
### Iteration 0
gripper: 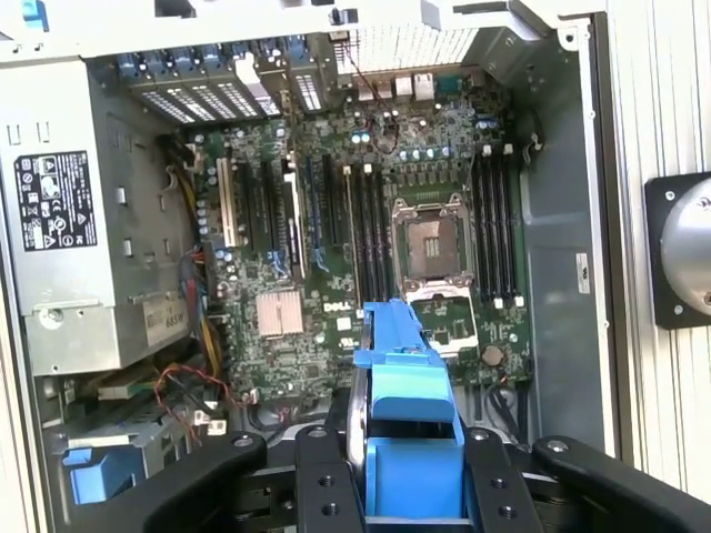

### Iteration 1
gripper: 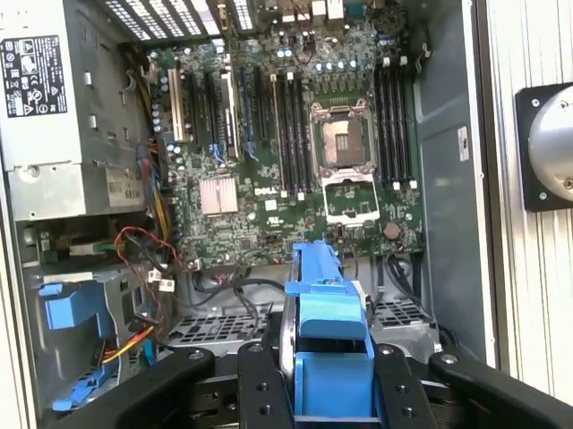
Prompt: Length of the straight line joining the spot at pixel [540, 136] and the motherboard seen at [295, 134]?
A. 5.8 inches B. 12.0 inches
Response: B.

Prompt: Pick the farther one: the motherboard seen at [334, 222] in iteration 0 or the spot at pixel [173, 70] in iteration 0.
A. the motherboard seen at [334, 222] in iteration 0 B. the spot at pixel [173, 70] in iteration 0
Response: A.

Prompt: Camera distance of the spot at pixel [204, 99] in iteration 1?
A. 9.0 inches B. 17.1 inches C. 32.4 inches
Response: B.

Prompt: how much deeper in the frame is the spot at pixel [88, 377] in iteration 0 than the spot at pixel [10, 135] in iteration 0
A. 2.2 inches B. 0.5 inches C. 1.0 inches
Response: A.

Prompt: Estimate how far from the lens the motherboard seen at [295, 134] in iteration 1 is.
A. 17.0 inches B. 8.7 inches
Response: A.

